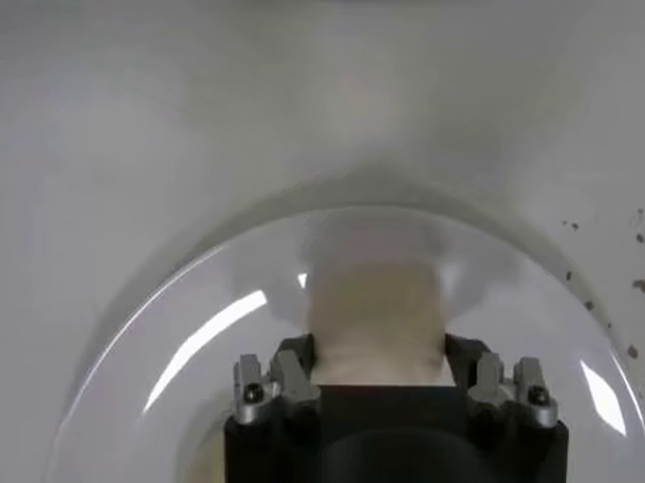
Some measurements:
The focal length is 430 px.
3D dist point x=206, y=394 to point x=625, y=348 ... 10 in
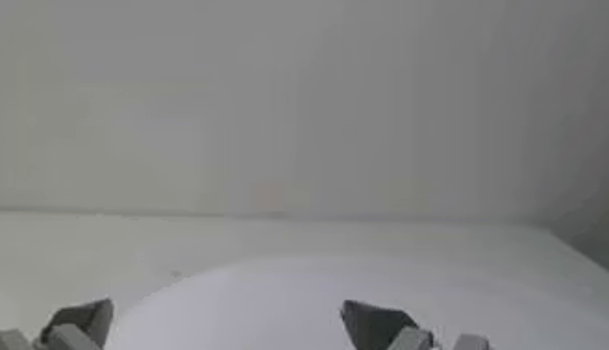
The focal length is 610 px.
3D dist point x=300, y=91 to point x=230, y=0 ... 4 in
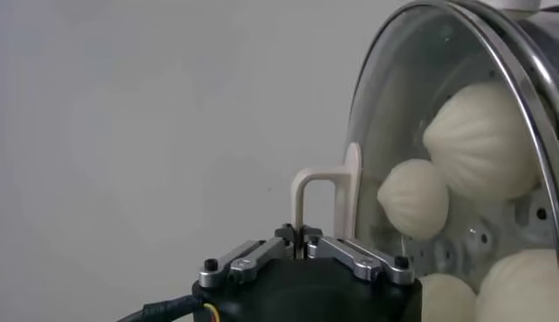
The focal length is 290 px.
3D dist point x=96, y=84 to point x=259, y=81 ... 12 in
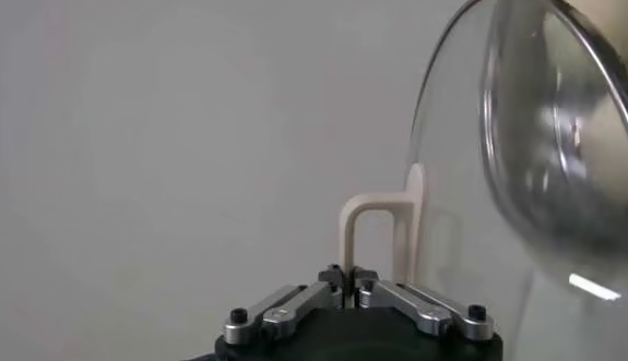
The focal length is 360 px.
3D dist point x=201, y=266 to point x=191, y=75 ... 13 in
